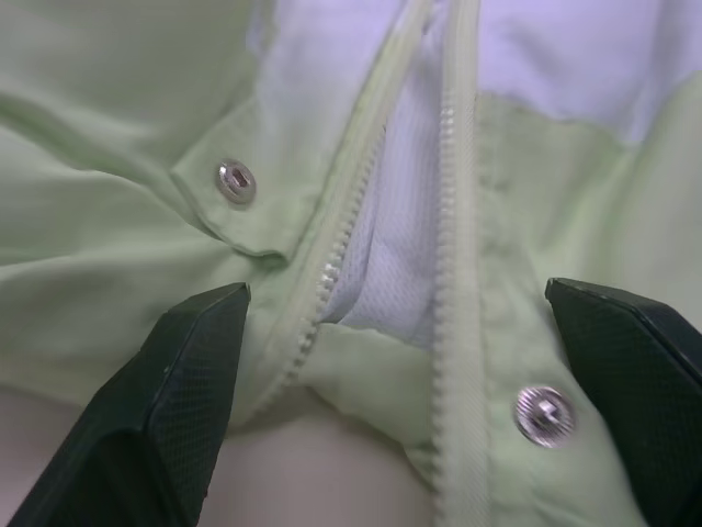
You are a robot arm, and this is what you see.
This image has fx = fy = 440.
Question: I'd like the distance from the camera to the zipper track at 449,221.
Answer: 0.094 metres

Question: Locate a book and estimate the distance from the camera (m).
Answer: no book visible

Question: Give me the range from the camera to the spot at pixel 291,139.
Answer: 0.116 metres

